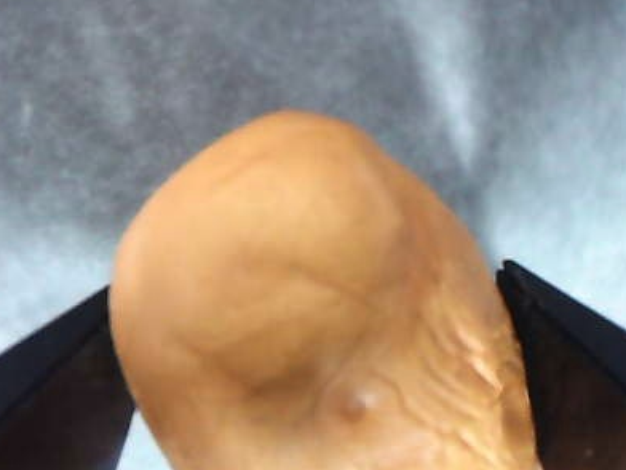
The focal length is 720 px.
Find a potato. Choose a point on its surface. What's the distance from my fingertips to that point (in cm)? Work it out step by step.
Where the fingertips would meet: at (326, 286), depth ≈ 13.3 cm
Potato: at (323, 333), depth ≈ 9.0 cm
Ahead = object depth - fingertip depth = 9.0 - 13.3 = -4.3 cm
Right of the fingertips ≈ 0.0 cm
Down from the fingertips ≈ -0.3 cm
Total distance = √(ahead² + right² + down²) = √((-4.3)² + 0.0² + (-0.3)²) = 4.3 cm
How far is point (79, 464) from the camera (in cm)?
9.9
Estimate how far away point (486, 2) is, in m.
0.14
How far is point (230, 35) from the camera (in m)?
0.13
